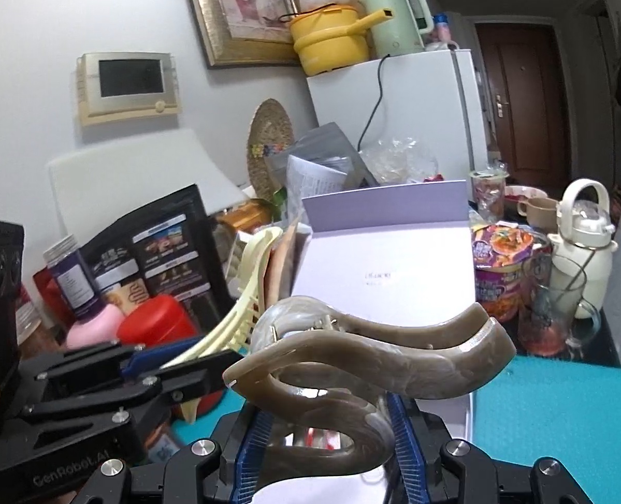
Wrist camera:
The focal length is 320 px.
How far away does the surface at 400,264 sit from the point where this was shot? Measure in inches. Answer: 14.3 inches
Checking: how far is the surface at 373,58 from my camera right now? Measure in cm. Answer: 84.5 centimetres
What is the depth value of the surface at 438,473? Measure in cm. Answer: 6.0 centimetres
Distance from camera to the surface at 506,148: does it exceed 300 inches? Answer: Nope
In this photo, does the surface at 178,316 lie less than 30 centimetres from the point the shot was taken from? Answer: Nope
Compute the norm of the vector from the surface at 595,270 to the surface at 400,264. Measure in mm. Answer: 268 millimetres
